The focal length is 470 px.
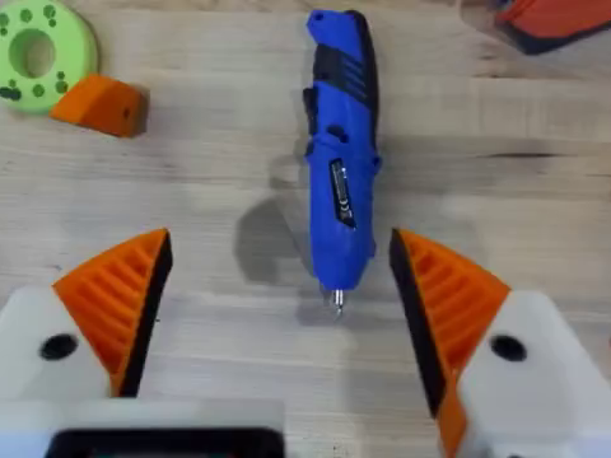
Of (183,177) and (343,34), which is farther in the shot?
(183,177)

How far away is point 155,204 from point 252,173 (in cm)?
8.4

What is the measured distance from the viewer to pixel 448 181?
37.3 centimetres

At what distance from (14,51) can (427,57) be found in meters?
0.321

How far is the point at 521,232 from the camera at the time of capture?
37.6cm

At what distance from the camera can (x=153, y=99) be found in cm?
36.7

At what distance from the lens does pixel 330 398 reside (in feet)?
1.285

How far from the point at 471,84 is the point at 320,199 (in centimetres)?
15.1

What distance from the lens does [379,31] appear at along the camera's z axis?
0.361 m

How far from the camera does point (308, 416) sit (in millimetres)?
393

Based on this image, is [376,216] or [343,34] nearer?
[343,34]

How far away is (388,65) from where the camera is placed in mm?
363

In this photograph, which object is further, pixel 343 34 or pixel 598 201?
pixel 598 201

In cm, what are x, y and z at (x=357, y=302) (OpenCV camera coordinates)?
(4.2, 6.0, 38.3)

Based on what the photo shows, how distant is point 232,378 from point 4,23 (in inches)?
13.28

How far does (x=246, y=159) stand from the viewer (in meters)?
0.372

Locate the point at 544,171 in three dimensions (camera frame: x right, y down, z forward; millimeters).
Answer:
(184, -45, 371)

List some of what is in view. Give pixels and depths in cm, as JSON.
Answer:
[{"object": "screwdriver", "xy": [340, 166], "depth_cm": 33.0}]
